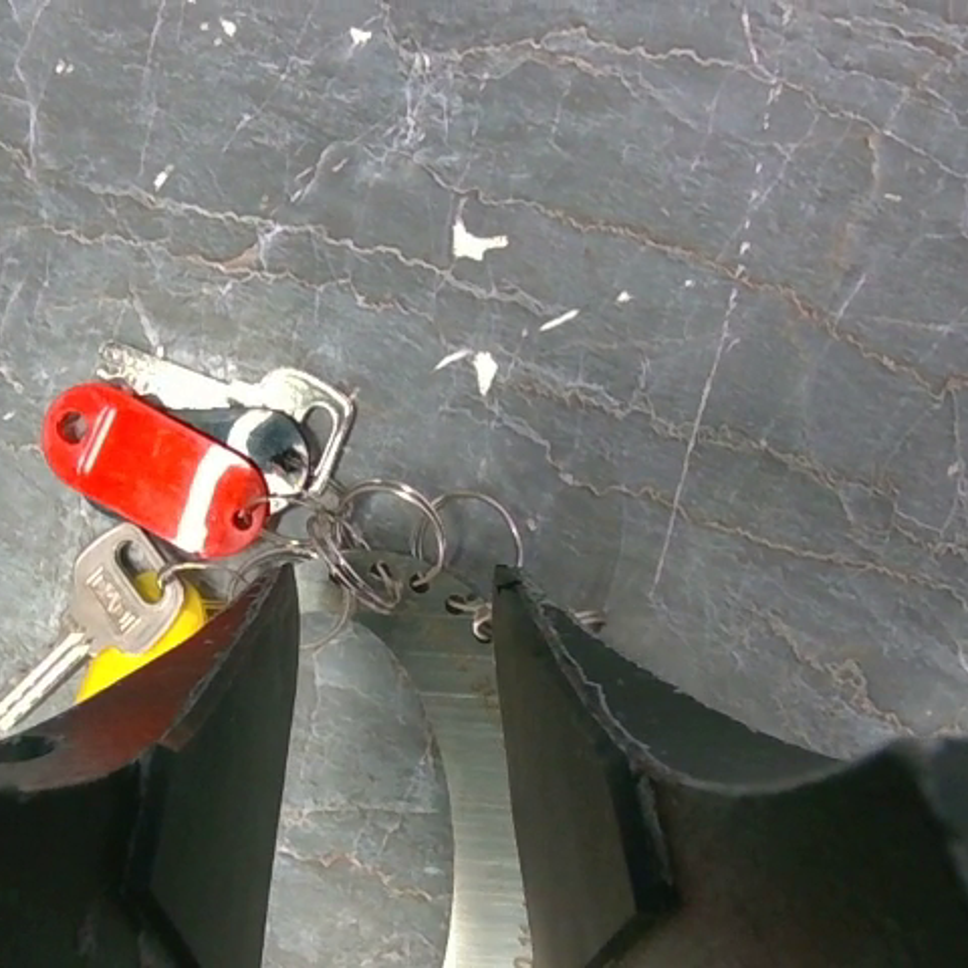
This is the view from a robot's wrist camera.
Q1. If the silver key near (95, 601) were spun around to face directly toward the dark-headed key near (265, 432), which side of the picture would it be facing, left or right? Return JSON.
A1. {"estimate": "right"}

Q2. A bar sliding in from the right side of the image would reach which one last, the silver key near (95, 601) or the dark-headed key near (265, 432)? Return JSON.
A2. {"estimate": "the silver key"}

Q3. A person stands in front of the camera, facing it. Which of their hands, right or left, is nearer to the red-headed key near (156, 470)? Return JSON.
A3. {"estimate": "right"}

